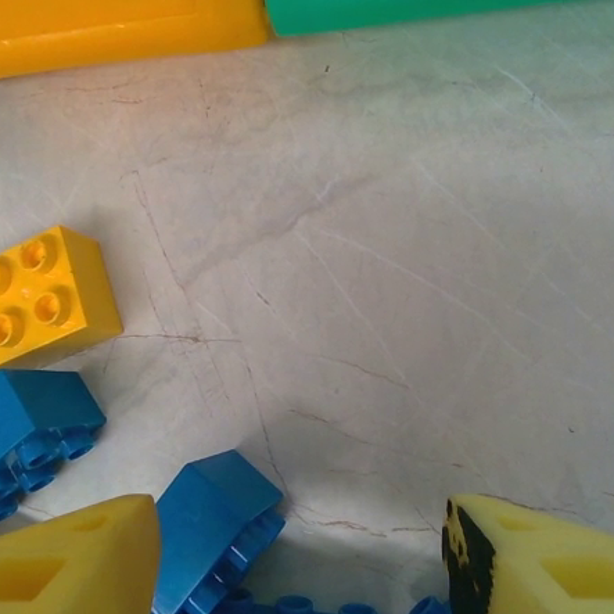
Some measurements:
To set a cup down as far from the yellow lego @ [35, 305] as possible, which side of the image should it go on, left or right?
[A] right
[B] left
A
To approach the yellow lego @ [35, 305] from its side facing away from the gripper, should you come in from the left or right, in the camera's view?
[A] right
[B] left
B
